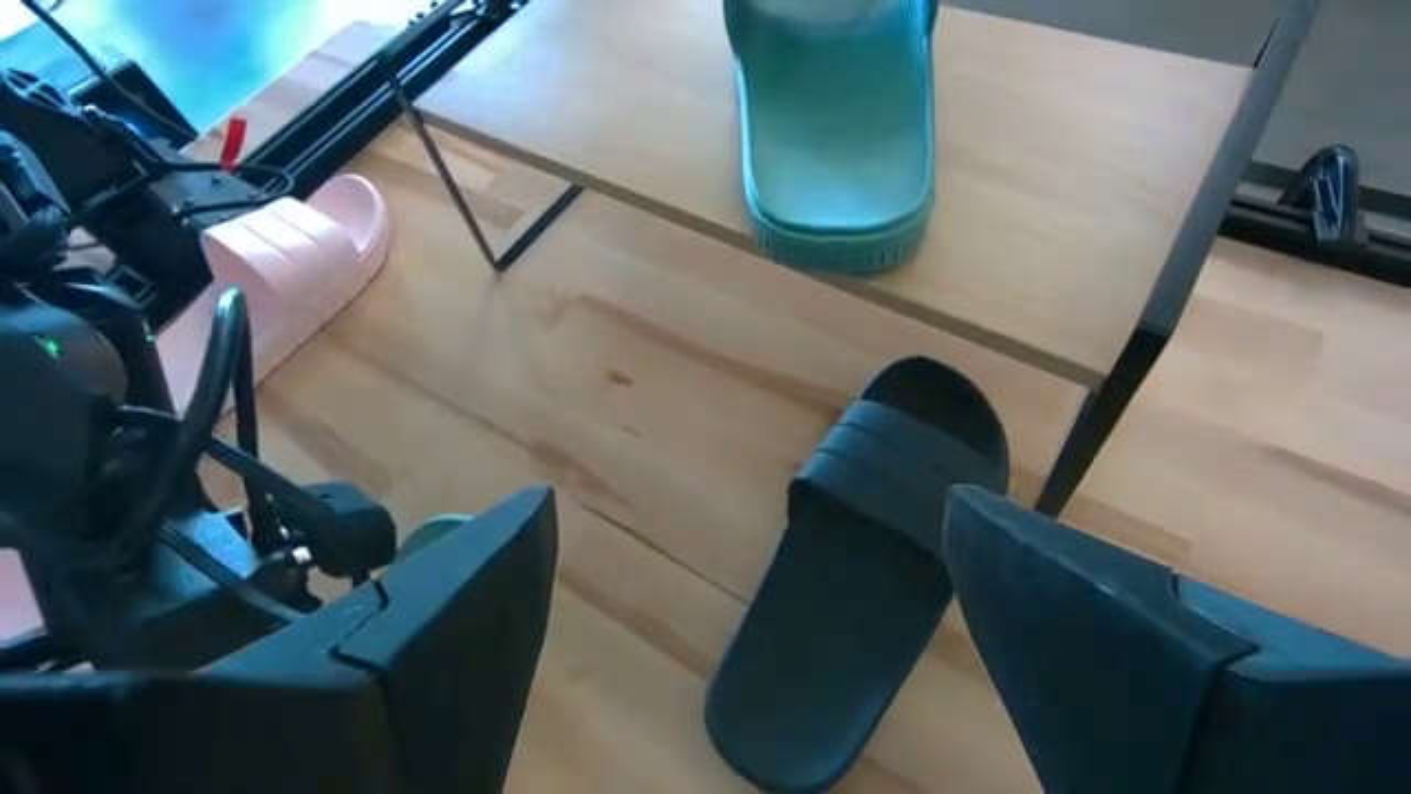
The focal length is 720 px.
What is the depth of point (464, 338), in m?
0.509
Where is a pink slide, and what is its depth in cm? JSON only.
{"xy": [296, 252], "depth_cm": 50.1}
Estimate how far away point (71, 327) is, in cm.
23.9
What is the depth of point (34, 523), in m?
0.231
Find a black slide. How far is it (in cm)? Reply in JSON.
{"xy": [845, 614], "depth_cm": 33.4}
